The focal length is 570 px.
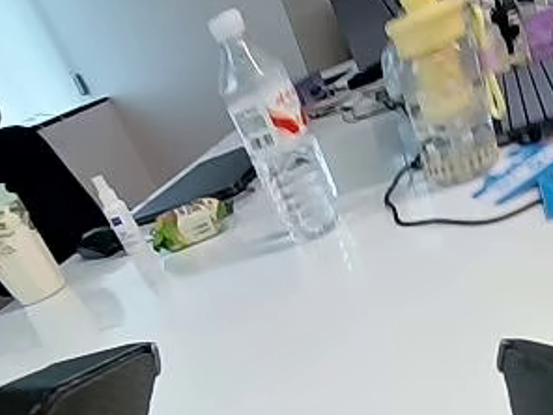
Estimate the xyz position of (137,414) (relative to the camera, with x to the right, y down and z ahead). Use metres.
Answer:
(-0.023, 0.034, 0.091)

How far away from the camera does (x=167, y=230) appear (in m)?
0.816

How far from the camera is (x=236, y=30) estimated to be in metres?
0.579

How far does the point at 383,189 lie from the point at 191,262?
0.858 ft

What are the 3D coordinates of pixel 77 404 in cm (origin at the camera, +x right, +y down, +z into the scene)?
(-2.6, 2.6, 7.3)

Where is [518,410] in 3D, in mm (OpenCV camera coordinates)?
(41, 34, 88)

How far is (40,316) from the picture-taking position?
0.795 metres

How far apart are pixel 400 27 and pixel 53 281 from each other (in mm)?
587

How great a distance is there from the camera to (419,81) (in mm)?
564

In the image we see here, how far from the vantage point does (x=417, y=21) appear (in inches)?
21.82

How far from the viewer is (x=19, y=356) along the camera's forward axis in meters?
0.674

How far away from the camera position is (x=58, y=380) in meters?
0.075

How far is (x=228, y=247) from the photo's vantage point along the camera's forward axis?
0.740 metres

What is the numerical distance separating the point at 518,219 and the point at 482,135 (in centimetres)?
12.6

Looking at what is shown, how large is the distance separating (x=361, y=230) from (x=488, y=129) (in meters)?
0.162

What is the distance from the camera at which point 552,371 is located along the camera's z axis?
74mm
